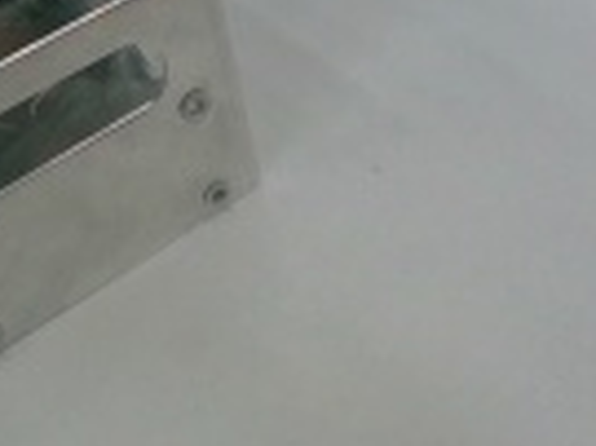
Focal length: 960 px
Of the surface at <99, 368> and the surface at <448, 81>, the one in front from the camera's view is the surface at <99, 368>.
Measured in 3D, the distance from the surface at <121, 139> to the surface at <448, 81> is 10.7 cm.
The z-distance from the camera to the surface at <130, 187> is 23.9 cm.
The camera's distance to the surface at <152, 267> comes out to 25.3 cm.
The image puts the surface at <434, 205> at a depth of 25.4 cm.
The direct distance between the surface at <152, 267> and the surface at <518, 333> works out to 9.6 cm.
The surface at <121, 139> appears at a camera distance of 23.0 cm.
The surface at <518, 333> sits 22.3 cm from the camera.
